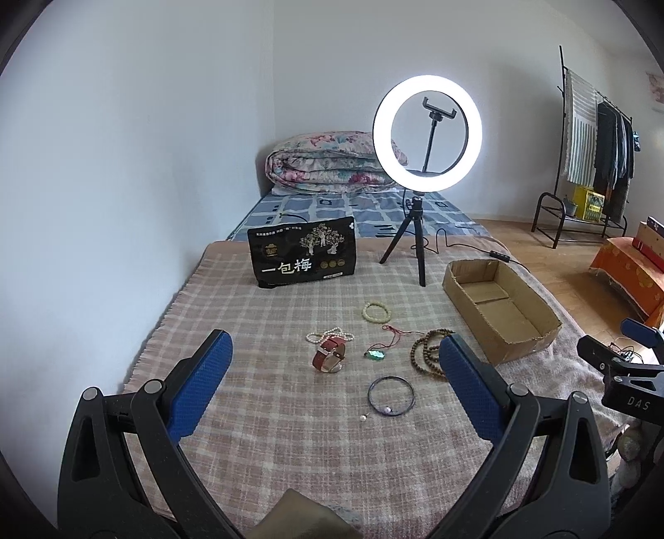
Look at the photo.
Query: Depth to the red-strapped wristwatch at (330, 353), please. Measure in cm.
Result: Estimated at 35.5cm.
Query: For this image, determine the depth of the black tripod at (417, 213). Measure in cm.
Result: Around 56.0cm.
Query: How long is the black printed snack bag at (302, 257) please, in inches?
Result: Somewhere around 9.4in.
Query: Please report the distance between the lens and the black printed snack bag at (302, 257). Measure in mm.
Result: 566mm, roughly.
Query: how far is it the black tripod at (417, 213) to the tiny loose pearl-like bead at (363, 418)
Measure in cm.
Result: That's roughly 44.3cm.
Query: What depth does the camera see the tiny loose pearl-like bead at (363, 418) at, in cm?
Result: Approximately 29.8cm.
